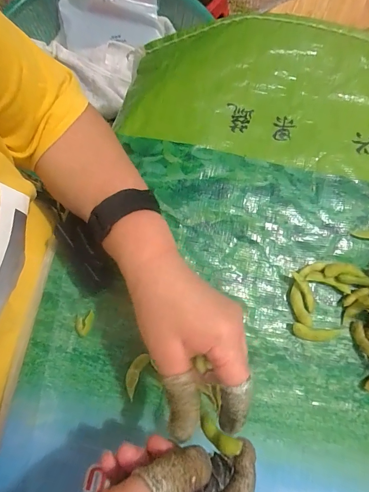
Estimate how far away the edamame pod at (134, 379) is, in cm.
28.6
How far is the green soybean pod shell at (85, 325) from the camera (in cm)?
29.6
